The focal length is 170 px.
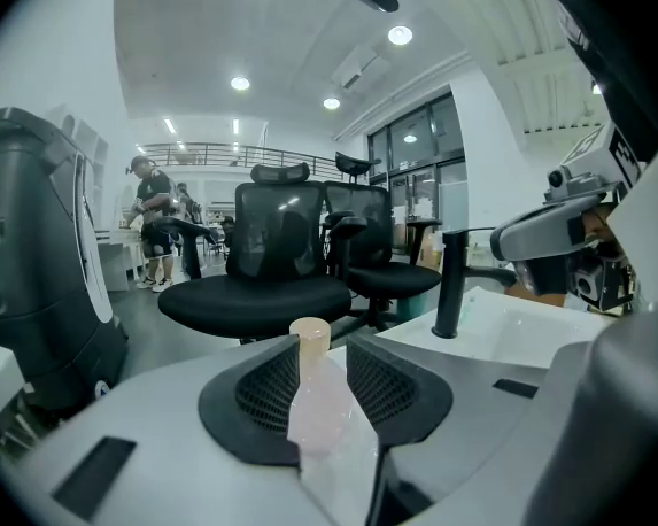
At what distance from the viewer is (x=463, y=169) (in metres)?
3.057

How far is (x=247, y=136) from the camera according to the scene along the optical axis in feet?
14.278

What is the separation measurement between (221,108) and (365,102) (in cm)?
437.8

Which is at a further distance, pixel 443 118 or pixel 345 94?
pixel 345 94

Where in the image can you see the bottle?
[318,405]

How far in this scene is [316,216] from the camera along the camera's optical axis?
3.041 ft

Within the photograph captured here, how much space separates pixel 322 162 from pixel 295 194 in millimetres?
5029

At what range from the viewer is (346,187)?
1.216m

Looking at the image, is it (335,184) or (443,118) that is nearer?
(335,184)

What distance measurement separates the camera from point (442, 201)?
3660 millimetres

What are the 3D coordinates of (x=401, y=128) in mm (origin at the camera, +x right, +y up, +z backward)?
(2206, 3988, -4128)

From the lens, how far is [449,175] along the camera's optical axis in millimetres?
3374

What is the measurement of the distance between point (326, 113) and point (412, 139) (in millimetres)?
2846

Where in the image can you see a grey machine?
(22, 272)

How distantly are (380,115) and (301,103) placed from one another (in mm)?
2407

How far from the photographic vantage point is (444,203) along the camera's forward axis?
361.7 centimetres

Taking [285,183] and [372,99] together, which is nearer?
[285,183]

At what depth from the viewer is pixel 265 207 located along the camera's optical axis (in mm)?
915

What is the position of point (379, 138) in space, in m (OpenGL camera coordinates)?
(1.685, 4.030, -4.755)
